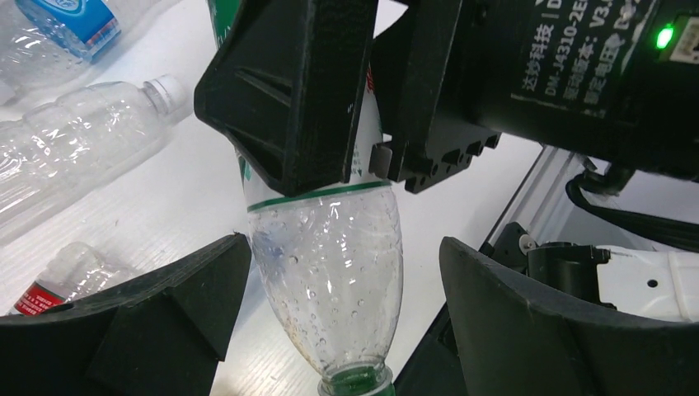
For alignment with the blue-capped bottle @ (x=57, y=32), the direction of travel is left.
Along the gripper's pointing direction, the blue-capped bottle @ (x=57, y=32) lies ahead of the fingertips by 21.0 centimetres.
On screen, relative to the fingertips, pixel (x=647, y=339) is lower.
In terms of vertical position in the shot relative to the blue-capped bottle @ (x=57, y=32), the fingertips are further down.
